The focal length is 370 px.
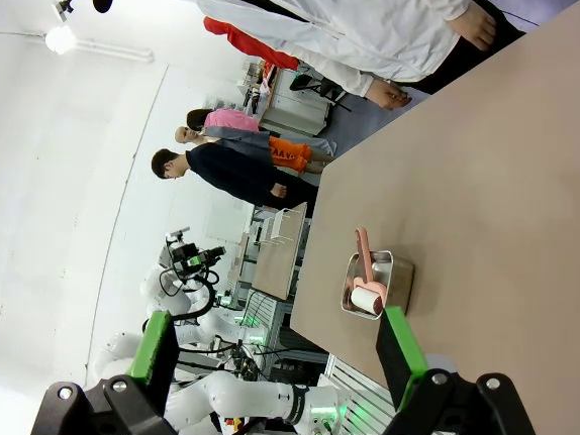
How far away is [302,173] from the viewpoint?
343.0 centimetres

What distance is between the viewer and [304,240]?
2.118 metres

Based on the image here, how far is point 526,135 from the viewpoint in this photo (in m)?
0.437

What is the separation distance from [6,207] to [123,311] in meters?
2.384

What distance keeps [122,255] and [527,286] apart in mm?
5254

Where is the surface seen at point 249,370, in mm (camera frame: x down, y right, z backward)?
(957, -253, -2146)

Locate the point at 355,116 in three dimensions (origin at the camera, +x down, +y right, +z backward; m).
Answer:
(-0.998, 0.645, -3.505)

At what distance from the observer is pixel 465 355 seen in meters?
0.453

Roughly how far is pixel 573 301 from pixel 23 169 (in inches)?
233.39

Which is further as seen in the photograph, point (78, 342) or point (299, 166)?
point (78, 342)

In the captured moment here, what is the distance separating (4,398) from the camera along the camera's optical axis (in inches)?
152.90

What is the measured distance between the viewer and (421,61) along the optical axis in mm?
778

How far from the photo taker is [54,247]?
4500 millimetres

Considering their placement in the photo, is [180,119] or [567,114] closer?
[567,114]

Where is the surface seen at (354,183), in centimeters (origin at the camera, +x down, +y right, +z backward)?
(-9.7, 18.1, -102.3)

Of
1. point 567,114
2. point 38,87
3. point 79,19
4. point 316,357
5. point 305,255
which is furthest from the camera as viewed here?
point 38,87

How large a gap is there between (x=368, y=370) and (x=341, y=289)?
269mm

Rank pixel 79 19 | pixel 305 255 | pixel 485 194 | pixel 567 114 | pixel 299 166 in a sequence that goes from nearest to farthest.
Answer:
pixel 567 114 < pixel 485 194 < pixel 305 255 < pixel 299 166 < pixel 79 19

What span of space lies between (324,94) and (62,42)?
9.253ft

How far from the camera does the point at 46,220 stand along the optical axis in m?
4.487

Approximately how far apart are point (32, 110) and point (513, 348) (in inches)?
241.45

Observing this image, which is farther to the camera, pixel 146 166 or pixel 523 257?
pixel 146 166

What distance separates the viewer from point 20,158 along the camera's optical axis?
437.2 centimetres
